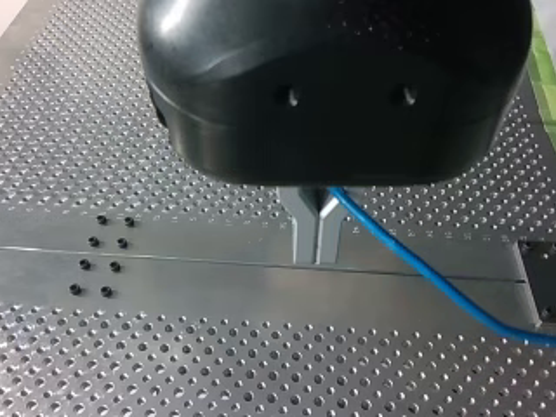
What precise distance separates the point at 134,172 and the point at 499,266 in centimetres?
42.0

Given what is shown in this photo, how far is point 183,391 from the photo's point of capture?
45.3 centimetres

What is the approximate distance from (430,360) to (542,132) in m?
0.382

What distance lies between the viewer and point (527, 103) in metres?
0.733

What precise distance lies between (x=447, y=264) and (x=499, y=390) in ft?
0.445

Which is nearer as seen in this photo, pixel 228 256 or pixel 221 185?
pixel 228 256

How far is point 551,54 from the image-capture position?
32.39 inches

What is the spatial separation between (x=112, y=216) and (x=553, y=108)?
59.5cm

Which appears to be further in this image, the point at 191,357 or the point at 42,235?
the point at 42,235

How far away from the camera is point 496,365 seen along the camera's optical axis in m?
0.470

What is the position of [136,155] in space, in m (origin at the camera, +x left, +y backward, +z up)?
(0.173, -0.648, 0.065)

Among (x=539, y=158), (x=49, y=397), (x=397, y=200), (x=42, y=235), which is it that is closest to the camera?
(x=49, y=397)

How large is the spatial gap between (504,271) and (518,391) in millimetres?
130

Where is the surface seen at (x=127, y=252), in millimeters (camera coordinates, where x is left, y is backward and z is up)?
(156, -548, -46)

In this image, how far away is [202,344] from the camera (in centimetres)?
47.8

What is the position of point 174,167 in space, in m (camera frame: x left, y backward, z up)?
(0.124, -0.635, 0.049)

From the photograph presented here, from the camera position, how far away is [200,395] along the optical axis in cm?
45.2

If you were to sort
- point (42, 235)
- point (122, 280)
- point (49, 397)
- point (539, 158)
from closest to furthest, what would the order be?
point (49, 397)
point (122, 280)
point (42, 235)
point (539, 158)

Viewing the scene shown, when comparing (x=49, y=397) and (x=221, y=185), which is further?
(x=221, y=185)

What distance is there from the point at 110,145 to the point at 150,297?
23.7cm

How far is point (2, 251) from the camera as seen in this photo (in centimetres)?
54.6

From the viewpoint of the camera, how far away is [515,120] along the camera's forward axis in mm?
707

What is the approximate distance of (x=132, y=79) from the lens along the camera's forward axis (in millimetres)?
754
